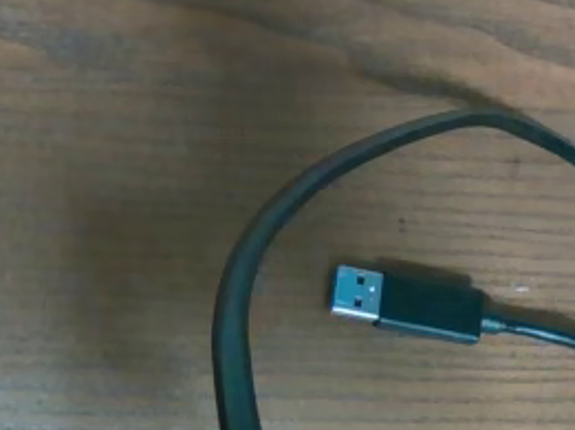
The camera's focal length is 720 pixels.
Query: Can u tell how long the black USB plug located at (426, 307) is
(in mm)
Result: 40 mm
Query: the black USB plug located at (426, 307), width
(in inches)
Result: 0.5 in
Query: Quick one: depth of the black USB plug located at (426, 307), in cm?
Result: 18.6 cm
